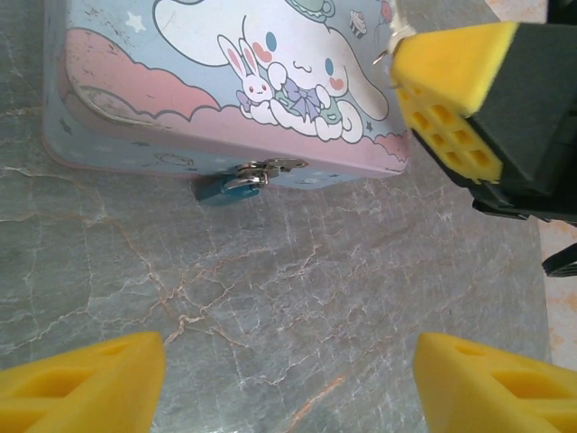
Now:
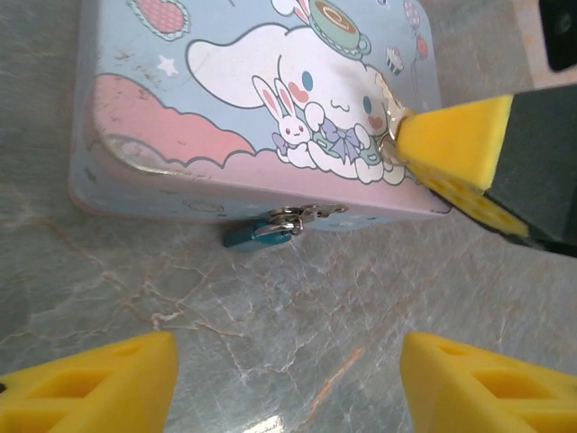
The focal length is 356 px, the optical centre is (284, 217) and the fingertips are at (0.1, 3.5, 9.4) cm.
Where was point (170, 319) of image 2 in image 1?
[193, 322]
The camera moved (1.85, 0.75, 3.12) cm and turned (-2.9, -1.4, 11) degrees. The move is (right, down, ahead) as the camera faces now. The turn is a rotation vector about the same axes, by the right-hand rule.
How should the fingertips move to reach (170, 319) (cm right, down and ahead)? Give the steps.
Same point in image 1: (193, 322)
Lens distortion: small
Without the rotation = (193, 322) rotated by (2.9, 1.4, -11) degrees = (223, 317)
Disparity in x = 223 - 170 = 53 px
Pixels from centre = 223 - 284 = -61 px
Depth = (focal length · move right - pixels from centre · move ahead) / disparity = (356 · 1.85 - (-61) · 3.12) / 53 = (658.6 - (-190.32)) / 53 = 848.92 / 53 = 16.0 cm
Right of the camera = (x - centre x) · depth / focal length = (170 - 284) · 16.0 / 356 = -5.1 cm
Down from the camera = (y - centre y) · depth / focal length = (319 - 217) · 16.0 / 356 = 4.6 cm
From the fingertips = (right, down, depth) - fingertips = (-5.1, 4.6, 16.0) - (0.1, 3.5, 9.4) = (-5.2, 1.1, 6.6) cm
If I closed now, would that point be between the fingertips? no
